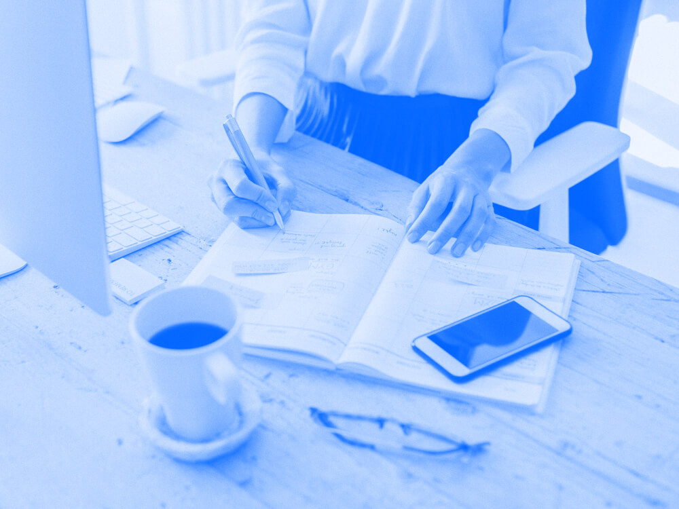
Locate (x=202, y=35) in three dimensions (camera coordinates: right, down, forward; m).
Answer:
(-0.49, -0.77, 2.33)

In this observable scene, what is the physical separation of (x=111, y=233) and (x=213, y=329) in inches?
13.5

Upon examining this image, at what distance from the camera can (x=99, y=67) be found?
1.27 metres

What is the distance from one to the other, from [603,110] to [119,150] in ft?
2.57

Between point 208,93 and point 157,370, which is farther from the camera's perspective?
point 208,93

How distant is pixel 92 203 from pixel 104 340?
0.60ft

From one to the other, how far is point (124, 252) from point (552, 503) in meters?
0.54

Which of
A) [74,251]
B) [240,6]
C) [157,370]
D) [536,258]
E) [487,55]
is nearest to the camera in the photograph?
[157,370]

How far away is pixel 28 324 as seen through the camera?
0.67 metres

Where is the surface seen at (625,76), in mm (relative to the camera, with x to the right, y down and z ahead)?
(462, -288, 1062)

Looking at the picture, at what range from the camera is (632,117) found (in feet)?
6.52

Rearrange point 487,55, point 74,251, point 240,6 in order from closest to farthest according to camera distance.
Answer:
point 74,251 < point 487,55 < point 240,6

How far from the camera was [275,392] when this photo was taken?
23.6 inches

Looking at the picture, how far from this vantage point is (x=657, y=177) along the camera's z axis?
2043mm

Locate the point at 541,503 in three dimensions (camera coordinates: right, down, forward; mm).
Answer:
(154, 191, 503)

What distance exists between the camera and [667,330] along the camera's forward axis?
0.69 m

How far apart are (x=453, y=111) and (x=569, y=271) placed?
0.47 meters

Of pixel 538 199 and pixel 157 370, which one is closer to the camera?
pixel 157 370

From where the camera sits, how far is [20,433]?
0.55 metres

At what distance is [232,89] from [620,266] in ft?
6.45

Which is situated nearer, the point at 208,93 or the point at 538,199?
the point at 538,199

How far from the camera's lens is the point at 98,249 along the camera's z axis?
544 mm

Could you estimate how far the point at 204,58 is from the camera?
1258mm
